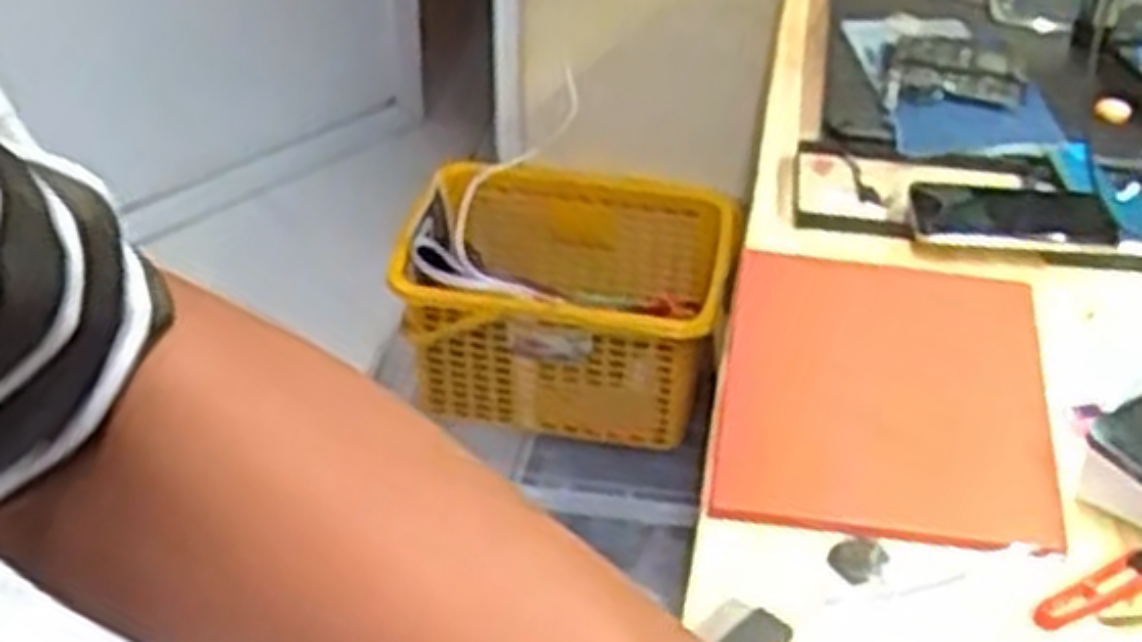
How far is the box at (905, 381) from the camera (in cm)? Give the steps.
Edge pixels: (712, 417), (1049, 417)
True size ≈ 20.3 cm
Size in pixels = 1049 - 712 = 337 px
Focal length ≈ 1510 px
Depth = focal length * true size / size in pixels = 1510 * 20.3 / 337 = 91.0 cm
